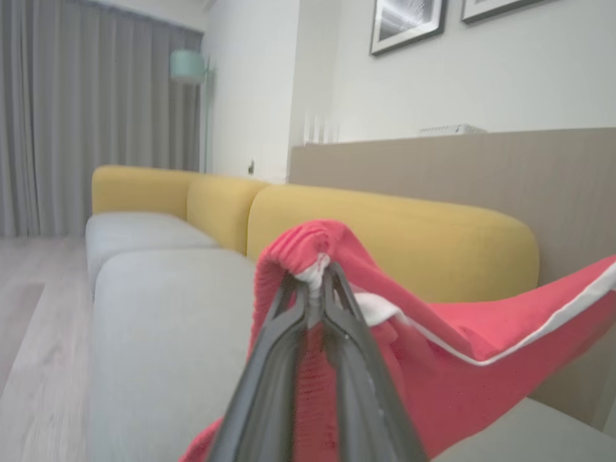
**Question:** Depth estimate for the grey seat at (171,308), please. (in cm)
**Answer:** 76.3

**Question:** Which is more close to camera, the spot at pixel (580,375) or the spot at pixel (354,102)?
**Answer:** spot at pixel (580,375)

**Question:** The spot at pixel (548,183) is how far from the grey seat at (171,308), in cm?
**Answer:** 99.0

